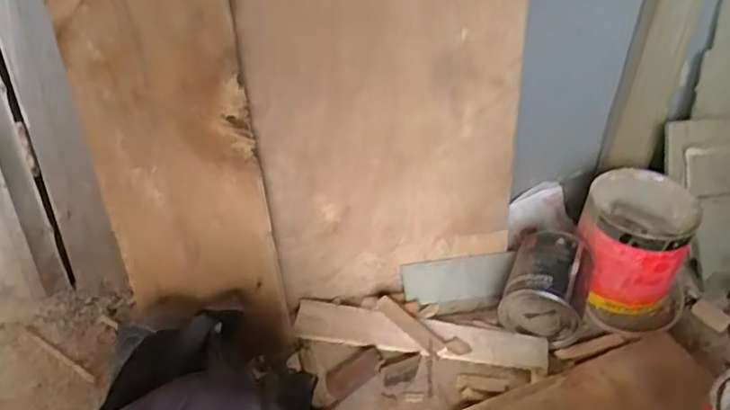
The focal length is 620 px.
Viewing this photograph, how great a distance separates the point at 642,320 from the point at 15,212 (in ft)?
3.045

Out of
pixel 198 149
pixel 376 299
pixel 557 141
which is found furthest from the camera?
pixel 557 141

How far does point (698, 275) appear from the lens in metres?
0.956

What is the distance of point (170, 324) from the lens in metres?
0.652

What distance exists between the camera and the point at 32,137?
890 mm

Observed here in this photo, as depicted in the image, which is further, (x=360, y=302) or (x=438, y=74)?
(x=360, y=302)

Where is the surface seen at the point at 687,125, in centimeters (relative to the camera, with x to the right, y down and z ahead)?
(50.2, -12.4, 96.9)

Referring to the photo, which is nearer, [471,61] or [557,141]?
[471,61]

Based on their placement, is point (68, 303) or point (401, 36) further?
point (68, 303)

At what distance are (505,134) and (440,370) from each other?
13.49 inches

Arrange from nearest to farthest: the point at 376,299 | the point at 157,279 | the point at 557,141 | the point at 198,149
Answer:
the point at 198,149
the point at 157,279
the point at 376,299
the point at 557,141

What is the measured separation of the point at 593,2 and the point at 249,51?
496 mm

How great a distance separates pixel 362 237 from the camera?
912 millimetres

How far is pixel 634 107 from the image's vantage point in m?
0.977

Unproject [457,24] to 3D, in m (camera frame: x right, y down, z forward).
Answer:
(0.120, -0.235, 0.812)

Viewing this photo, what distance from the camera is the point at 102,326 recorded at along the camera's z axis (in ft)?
3.028

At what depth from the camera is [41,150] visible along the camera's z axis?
90.1 cm

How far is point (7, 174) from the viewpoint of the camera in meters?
0.857

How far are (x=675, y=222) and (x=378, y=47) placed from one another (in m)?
0.478

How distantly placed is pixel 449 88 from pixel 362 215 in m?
0.217

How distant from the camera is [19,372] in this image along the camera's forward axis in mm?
882

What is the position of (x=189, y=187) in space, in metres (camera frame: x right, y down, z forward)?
(-0.209, -0.021, 0.739)

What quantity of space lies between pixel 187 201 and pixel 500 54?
45.3cm
